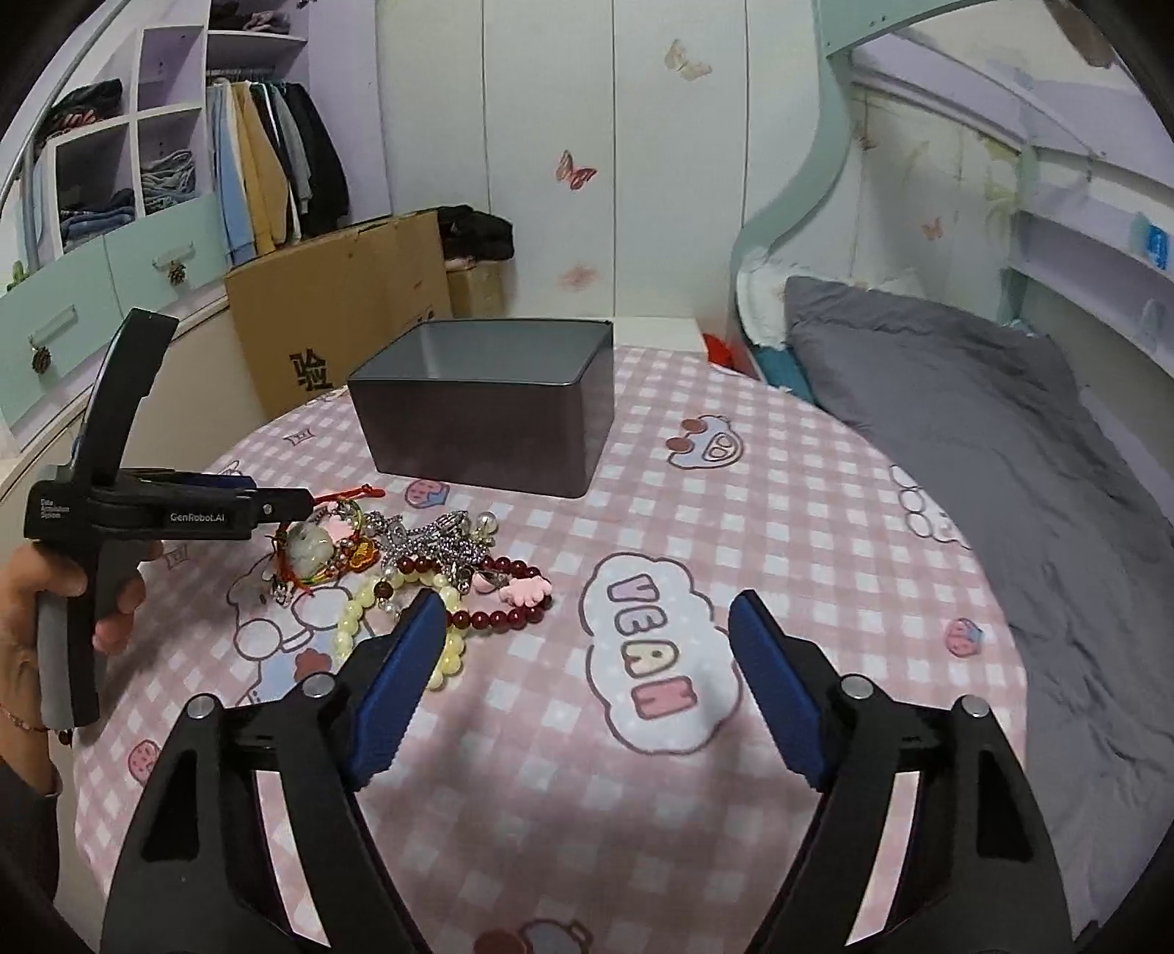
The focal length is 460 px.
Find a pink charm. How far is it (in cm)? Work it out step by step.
Position in the image: (527, 591)
Edge pixels: (498, 595), (552, 589)
Size in pixels = √((552 - 498)² + (595 - 589)²) = 54 px
Real size ≈ 2.4 cm
Depth = focal length · real size / size in pixels = 460 · 2.4 / 54 = 20.4 cm
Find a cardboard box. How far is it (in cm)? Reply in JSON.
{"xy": [475, 289], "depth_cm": 113.2}
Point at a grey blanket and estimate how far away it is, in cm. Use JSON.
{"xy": [968, 402], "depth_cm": 69.2}
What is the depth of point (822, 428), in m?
0.29
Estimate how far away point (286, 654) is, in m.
0.16
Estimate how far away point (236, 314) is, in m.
0.76
